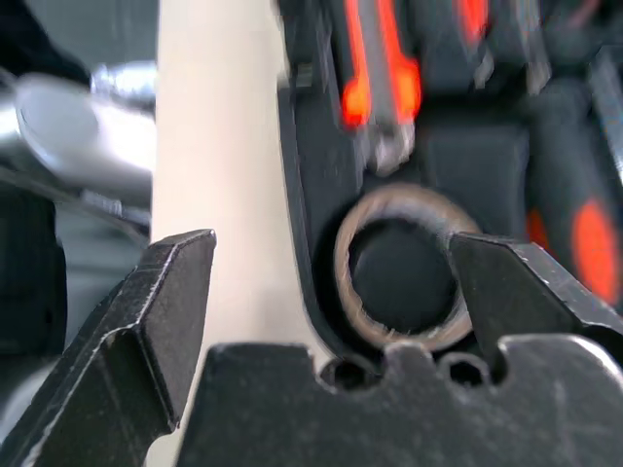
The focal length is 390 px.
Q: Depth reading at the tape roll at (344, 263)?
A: The camera is 11.1 centimetres from the tape roll at (344, 263).
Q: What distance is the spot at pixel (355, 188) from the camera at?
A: It's 11.6 centimetres away.
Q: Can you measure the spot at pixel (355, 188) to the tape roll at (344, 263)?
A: They're about 2.3 centimetres apart.
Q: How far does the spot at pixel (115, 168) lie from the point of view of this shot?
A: I'd estimate 34.3 centimetres.
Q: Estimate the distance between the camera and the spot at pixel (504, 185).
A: 12.3 centimetres or so.
